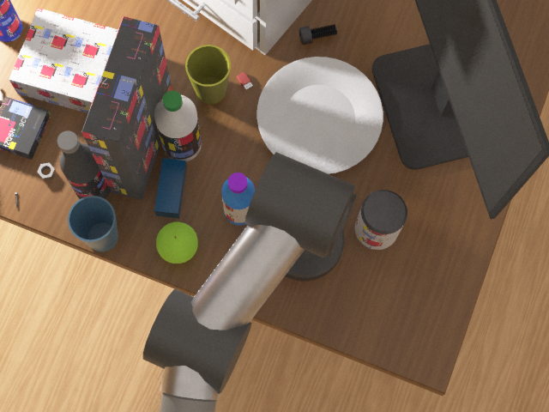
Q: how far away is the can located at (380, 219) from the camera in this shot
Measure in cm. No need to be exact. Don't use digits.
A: one hundred fifty-one centimetres
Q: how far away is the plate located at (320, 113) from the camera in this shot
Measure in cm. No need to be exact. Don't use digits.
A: one hundred sixty-eight centimetres
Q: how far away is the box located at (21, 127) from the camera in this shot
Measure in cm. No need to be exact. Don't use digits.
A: one hundred sixty-four centimetres
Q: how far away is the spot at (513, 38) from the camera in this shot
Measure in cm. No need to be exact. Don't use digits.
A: one hundred seventy-three centimetres
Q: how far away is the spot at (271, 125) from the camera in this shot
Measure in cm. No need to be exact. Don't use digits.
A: one hundred sixty-six centimetres
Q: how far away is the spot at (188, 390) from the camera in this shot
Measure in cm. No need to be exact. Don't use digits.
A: one hundred twenty-one centimetres
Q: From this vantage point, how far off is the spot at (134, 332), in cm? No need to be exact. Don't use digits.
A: two hundred twenty-two centimetres
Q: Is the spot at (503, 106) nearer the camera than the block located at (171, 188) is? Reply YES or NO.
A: YES
